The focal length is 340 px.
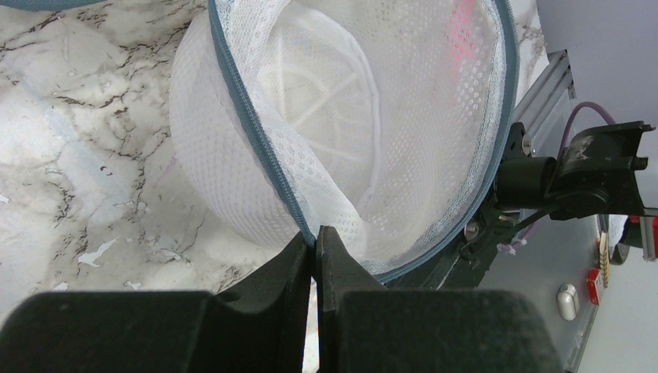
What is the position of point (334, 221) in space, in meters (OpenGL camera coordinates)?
(0.001, -0.014, -0.160)

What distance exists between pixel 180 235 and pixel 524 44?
1.686 feet

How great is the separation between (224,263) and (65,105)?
11.9cm

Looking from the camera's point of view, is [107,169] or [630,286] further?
[630,286]

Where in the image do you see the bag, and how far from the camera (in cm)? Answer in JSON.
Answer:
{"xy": [372, 116], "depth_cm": 28.2}

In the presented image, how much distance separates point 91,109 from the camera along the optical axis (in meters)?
0.167

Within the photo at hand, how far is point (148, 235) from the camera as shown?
0.609 ft

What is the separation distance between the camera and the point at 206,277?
0.207m

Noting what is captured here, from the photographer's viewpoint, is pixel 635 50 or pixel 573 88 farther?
pixel 573 88

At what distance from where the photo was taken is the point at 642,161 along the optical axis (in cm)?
29.4

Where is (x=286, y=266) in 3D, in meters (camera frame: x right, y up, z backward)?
(-0.013, -0.021, -0.096)

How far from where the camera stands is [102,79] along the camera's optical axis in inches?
6.67

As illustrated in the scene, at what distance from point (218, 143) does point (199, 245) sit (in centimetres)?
8.5

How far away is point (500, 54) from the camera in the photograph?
0.563ft

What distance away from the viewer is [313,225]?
0.440 ft

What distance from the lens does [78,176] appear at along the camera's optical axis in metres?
0.165

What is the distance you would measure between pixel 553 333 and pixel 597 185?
16.00 inches

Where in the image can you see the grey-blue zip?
(248, 132)

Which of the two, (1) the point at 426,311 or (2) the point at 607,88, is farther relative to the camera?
(2) the point at 607,88
